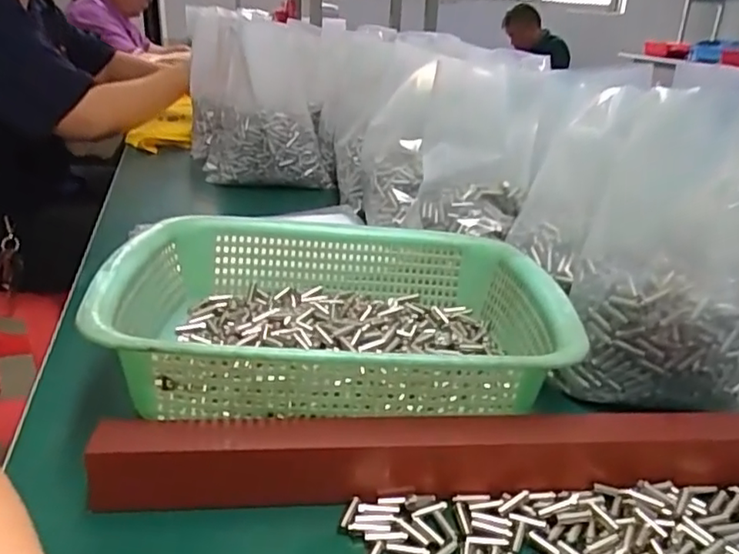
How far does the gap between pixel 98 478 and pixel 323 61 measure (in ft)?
2.208

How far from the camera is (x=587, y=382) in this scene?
41.8cm

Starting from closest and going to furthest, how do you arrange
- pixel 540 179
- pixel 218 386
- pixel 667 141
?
pixel 218 386
pixel 667 141
pixel 540 179

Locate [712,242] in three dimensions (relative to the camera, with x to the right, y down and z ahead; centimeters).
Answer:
(23.5, -2.3, 40.6)

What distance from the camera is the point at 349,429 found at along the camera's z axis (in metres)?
0.328

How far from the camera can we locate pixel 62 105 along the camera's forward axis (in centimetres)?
105.0

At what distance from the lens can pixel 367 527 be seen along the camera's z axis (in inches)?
12.08

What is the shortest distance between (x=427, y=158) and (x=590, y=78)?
169mm

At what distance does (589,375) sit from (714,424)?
0.283 ft

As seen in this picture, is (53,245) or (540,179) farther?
(53,245)

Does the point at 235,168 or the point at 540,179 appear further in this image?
the point at 235,168

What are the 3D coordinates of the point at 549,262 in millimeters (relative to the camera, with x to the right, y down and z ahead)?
(147, -12, 490)

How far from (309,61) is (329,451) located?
67.4 cm

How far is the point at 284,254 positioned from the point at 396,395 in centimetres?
21.0

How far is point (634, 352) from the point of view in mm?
390

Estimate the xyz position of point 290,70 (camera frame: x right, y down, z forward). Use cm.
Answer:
(-11.7, -30.7, 90.8)

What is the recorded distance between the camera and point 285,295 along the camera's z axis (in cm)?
51.2

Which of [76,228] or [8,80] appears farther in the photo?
[76,228]

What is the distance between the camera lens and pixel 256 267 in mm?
518

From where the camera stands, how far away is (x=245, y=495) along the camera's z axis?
319 mm

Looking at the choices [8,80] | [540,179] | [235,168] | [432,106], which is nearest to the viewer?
[540,179]

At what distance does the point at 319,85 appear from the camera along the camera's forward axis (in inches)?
35.63

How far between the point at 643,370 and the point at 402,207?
0.353 m
